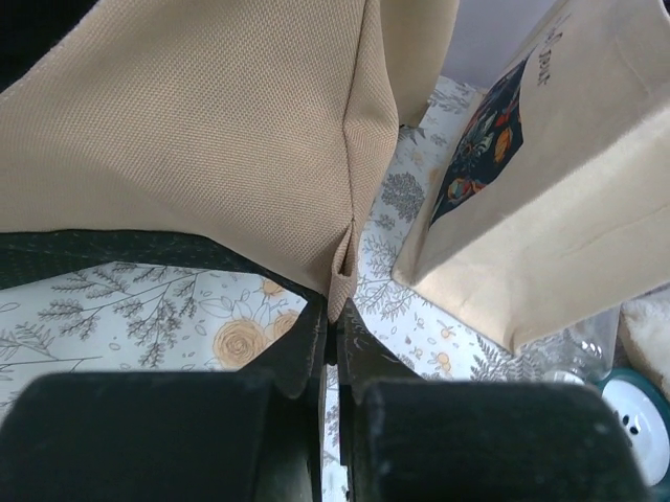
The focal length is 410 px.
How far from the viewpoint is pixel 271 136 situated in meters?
0.119

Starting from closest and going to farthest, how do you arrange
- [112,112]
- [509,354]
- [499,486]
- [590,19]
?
[499,486]
[112,112]
[590,19]
[509,354]

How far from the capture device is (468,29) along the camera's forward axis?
0.493 meters

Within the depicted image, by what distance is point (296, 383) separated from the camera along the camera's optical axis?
73 mm

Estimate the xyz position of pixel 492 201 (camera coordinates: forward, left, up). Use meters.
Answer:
(0.298, -0.114, 0.039)

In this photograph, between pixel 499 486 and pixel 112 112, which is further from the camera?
pixel 112 112

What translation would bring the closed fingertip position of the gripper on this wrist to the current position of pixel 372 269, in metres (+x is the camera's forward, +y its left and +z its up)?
(0.227, -0.035, 0.006)

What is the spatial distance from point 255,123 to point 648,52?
194 millimetres

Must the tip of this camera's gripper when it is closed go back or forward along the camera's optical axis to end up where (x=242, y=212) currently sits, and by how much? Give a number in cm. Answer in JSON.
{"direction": "back", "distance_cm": 2.2}

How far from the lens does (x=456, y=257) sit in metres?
0.361

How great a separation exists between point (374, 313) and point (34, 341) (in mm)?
247

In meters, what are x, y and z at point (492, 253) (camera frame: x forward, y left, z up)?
(0.346, -0.133, 0.001)

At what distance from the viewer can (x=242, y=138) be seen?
0.388ft

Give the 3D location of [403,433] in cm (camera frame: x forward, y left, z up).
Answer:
(3.1, -0.5, -1.4)

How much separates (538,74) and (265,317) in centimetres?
26.8

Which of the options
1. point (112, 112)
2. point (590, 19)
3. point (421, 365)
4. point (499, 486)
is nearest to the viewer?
point (499, 486)

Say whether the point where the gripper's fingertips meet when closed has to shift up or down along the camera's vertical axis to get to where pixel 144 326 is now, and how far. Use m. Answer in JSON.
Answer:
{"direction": "down", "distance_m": 0.031}

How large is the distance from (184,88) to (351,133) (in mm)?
48

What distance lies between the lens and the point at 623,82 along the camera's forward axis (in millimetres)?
202

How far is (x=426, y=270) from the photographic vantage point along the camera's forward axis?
0.349 metres

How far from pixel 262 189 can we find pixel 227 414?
0.099 meters

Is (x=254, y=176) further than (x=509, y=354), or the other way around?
(x=509, y=354)

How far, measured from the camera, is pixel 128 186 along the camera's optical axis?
123 millimetres

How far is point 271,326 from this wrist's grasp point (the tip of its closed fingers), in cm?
18.1

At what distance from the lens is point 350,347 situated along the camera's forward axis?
9.6cm

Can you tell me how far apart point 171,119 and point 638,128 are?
0.206 meters

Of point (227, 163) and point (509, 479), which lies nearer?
point (509, 479)
